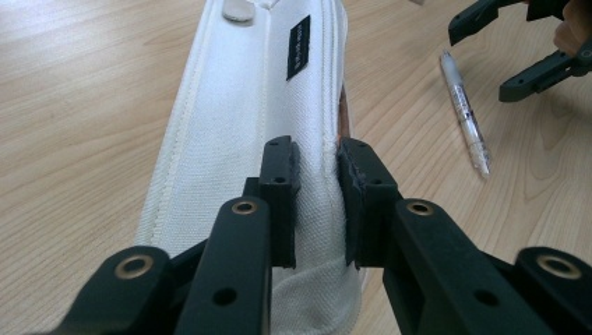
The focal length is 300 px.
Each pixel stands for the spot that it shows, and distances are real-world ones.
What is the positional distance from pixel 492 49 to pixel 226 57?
0.300 m

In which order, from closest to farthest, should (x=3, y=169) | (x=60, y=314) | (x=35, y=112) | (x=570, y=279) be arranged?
(x=570, y=279), (x=60, y=314), (x=3, y=169), (x=35, y=112)

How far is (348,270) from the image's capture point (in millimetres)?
98

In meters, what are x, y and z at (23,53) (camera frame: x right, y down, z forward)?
(-0.183, -0.077, 0.202)

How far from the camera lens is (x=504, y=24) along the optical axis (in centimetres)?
37.8

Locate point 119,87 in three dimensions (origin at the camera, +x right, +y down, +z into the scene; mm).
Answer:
(-120, -55, 204)

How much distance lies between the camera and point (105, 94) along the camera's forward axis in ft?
0.650

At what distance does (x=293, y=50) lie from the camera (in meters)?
0.174

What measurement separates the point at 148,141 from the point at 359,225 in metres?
0.151

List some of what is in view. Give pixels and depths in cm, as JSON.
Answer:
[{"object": "white cloth", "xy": [231, 105], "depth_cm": 20.1}]

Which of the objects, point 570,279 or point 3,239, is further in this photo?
point 3,239

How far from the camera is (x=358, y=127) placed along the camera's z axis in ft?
0.751

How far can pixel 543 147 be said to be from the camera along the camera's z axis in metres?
0.262

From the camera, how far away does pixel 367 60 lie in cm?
27.8

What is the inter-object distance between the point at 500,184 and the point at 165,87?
0.839 feet

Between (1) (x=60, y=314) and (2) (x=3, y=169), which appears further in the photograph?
(2) (x=3, y=169)

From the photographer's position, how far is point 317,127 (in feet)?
0.402

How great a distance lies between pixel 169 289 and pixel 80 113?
176mm
